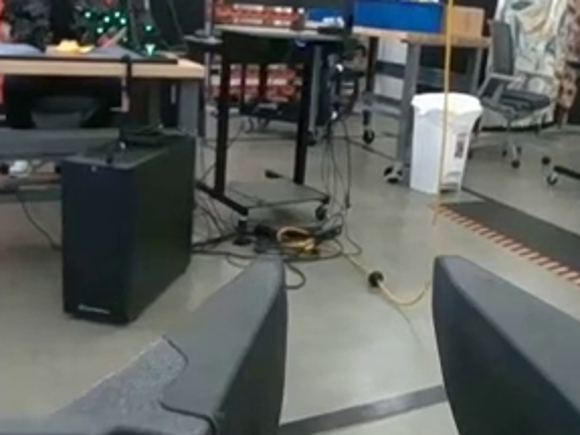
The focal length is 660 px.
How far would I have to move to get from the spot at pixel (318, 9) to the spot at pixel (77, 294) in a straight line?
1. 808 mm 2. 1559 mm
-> 2
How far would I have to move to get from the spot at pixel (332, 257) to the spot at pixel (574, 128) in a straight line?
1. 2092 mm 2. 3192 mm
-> 2
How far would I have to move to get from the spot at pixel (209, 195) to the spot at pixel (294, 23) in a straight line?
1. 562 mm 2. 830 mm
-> 2
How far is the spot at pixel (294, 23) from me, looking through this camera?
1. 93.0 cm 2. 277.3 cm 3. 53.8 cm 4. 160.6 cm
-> 2
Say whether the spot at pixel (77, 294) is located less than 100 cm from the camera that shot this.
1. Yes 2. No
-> 2
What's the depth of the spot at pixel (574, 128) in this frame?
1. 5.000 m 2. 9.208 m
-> 1
